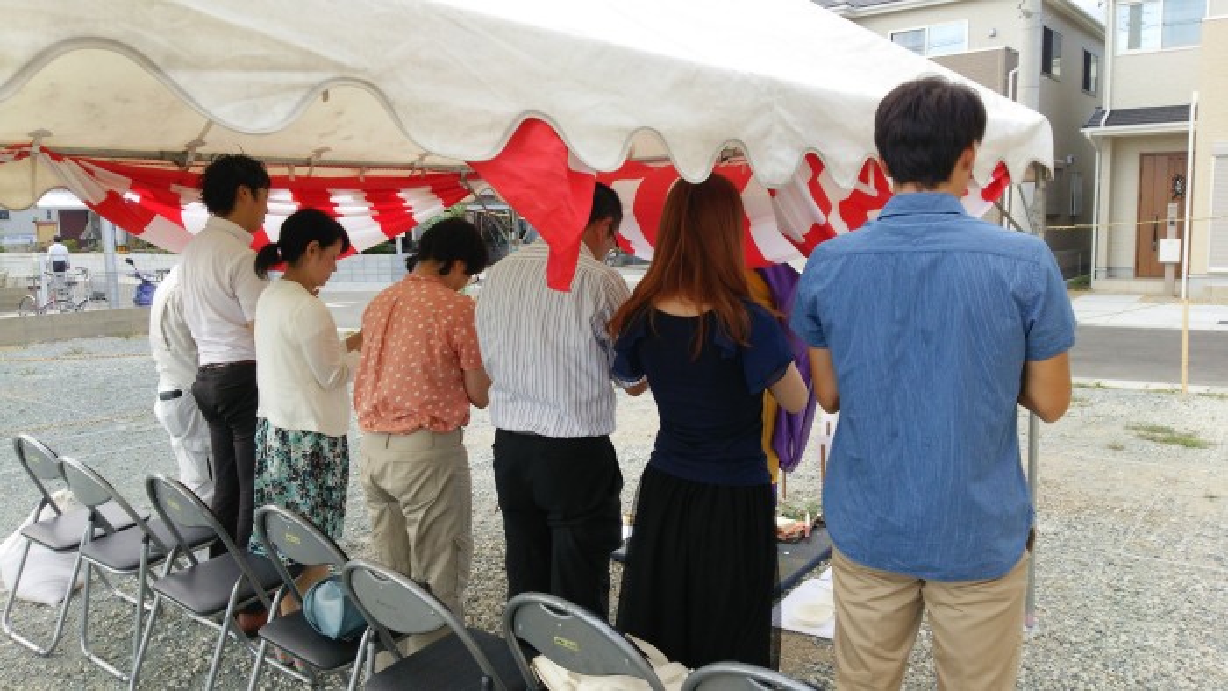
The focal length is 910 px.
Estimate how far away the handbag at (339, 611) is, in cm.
247.5
